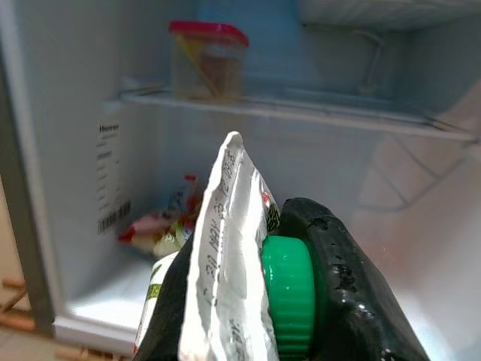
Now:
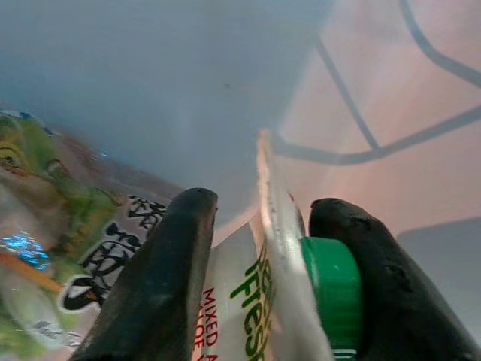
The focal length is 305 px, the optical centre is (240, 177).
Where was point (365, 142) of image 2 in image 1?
[400, 200]
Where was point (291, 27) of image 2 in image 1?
[361, 160]
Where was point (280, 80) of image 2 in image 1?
[358, 178]
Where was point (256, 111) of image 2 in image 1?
[349, 190]
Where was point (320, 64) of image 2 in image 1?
[374, 172]
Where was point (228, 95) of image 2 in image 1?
[338, 184]
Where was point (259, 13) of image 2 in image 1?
[349, 156]
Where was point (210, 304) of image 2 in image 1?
hidden
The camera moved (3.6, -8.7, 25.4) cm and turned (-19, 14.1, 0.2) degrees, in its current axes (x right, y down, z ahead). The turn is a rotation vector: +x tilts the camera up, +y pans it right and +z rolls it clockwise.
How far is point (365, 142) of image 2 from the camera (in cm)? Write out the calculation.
Match in image 1: (400, 200)
Lens distortion: small
With the camera's turn undone = (400, 200) rotated by (19, -14.1, -0.2) degrees = (316, 99)
Parallax in x = 316 - 365 = -49 px
Pixels from centre = 316 - 240 = 76 px
Depth = (focal length × move right - pixels from centre × move ahead) / parallax = (305 × 3.6 - 76 × 25.4) / (-49) = (1098 - 1930.4) / (-49) = -832.4 / (-49) = 17.0 cm
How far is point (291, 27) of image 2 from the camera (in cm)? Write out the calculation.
Match in image 1: (361, 160)
Lens distortion: small
With the camera's turn undone = (361, 160) rotated by (19, -14.1, -0.2) degrees = (285, 57)
Parallax in y = 57 - 27 = 30 px
Pixels from centre = 57 - 177 = -120 px
Depth = (focal length × move down - pixels from centre × move ahead) / parallax = (305 × (-8.7) - (-120) × 25.4) / 30 = (-2653.5 - (-3048)) / 30 = 394.5 / 30 = 13.2 cm
